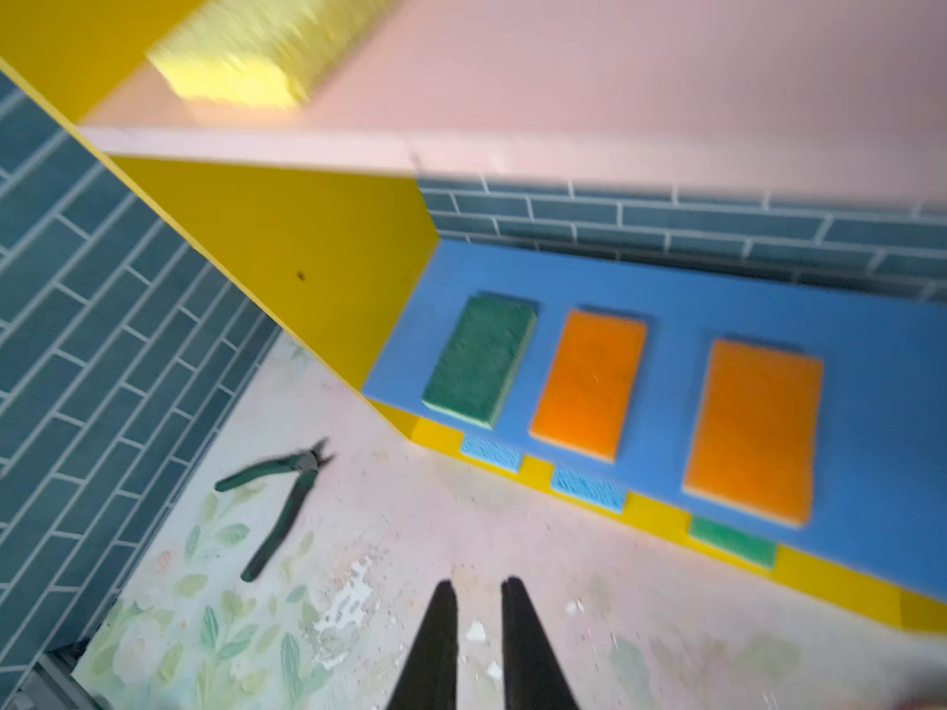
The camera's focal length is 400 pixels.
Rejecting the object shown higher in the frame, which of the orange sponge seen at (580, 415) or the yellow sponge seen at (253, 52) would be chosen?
the orange sponge
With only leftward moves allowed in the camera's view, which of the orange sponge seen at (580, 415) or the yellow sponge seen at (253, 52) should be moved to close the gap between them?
the orange sponge
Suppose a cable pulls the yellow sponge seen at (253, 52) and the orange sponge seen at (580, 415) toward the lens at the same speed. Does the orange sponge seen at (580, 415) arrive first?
no
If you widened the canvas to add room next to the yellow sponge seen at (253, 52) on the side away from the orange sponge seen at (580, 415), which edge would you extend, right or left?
left
